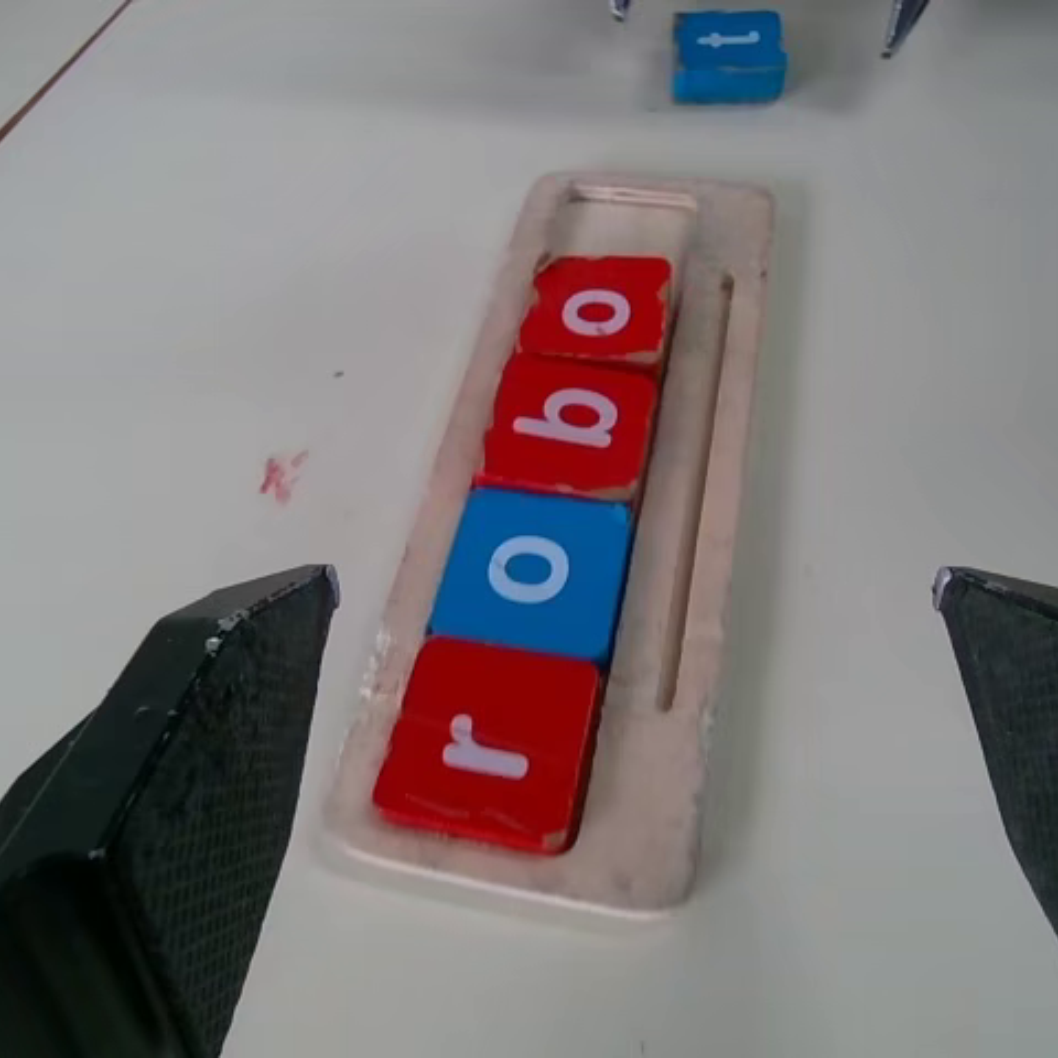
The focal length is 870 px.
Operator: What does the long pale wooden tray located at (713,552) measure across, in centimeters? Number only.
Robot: 6
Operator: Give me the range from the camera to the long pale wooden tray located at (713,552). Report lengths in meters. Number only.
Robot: 0.16
